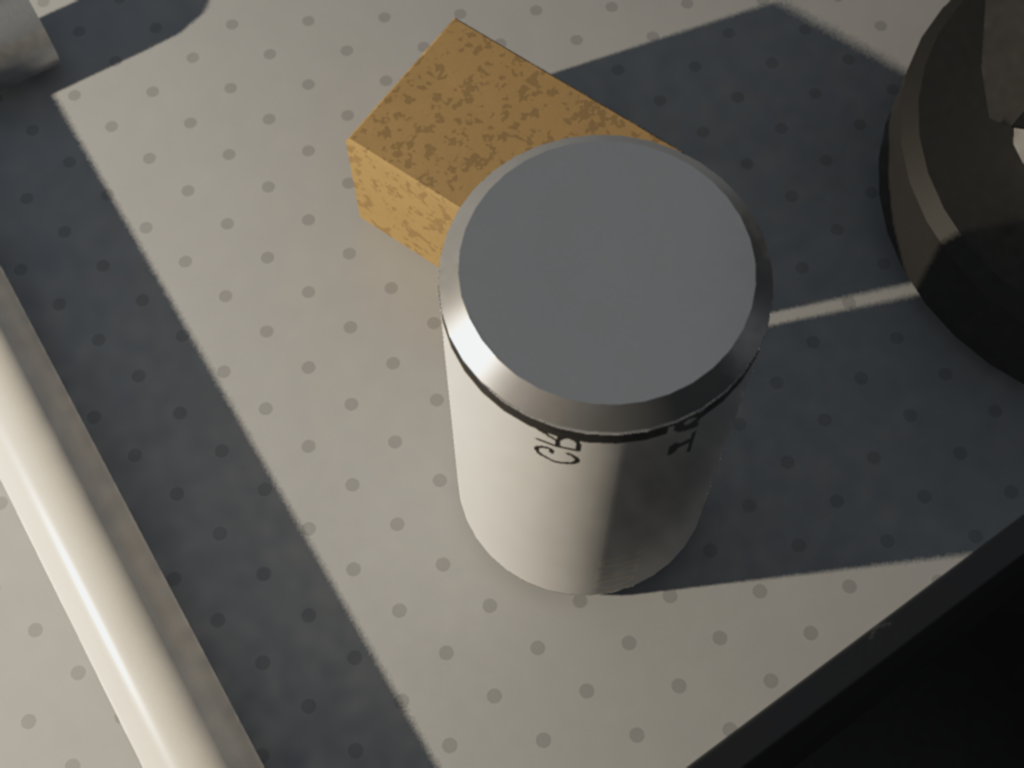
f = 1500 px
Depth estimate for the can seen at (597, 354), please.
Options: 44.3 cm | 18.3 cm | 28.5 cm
28.5 cm
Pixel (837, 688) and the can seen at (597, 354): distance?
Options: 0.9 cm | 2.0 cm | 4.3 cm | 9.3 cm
9.3 cm
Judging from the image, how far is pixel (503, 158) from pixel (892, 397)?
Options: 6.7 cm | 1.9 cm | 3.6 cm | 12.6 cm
12.6 cm
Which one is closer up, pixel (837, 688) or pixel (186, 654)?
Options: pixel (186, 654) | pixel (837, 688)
pixel (837, 688)
